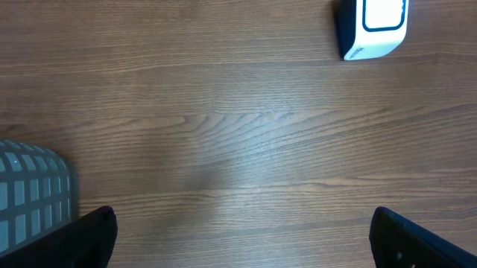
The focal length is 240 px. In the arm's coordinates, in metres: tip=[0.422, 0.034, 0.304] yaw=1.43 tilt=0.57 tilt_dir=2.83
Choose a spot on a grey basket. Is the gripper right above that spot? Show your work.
Grey basket: pixel (39, 189)
Going straight down, the gripper lands at: (218, 174)
Error right in the picture ≈ -0.212 m
Error up in the picture ≈ -0.014 m
Picture right, in the arm's axes = (cos(yaw), sin(yaw)) = (cos(1.43), sin(1.43)) = (0.140, 0.990)
Picture up, in the arm's axes = (-sin(yaw), cos(yaw)) = (-0.990, 0.140)
Move = error right · picture right + error up · picture up = -0.212 · (0.140, 0.990) + (-0.014) · (-0.990, 0.140) = (-0.016, -0.212) m
New position = tip + move = (0.422, 0.034) + (-0.016, -0.212) = (0.406, -0.178) m
Distance to move = √((-0.016)² + (-0.212)²) = 0.213 m
Lined up (within 0.02 m)? 0.213 ≥ 0.02, so no
